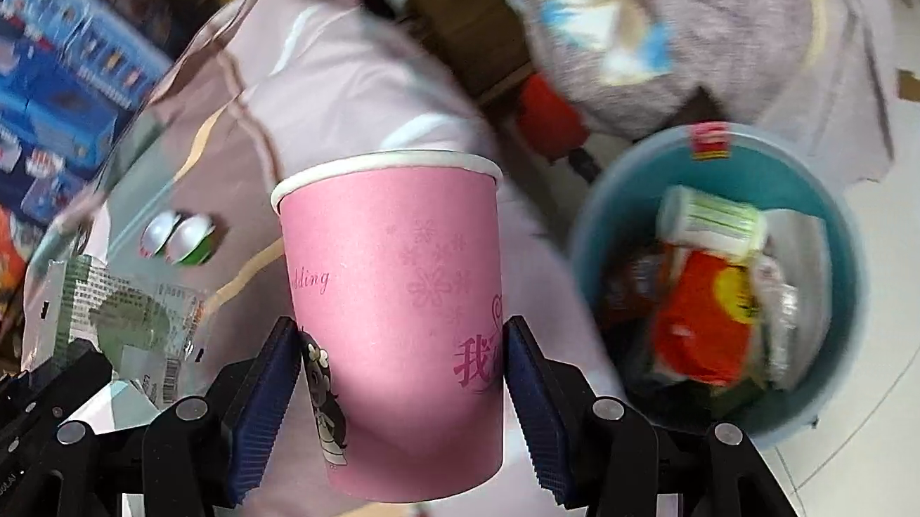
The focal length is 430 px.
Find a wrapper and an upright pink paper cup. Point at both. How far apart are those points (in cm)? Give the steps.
Wrapper: at (120, 315), depth ≈ 19.0 cm
Upright pink paper cup: at (401, 315), depth ≈ 9.4 cm
Gap in the image plane ≈ 15.1 cm
Depth gap = 19.0 - 9.4 = 9.6 cm
Distance = sqrt(gap in the image plane^2 + depth gap^2) = sqrt(15.1^2 + 9.6^2) = 17.9 cm
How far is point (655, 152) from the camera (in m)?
0.278
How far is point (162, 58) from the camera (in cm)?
49.2
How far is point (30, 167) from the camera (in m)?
0.489
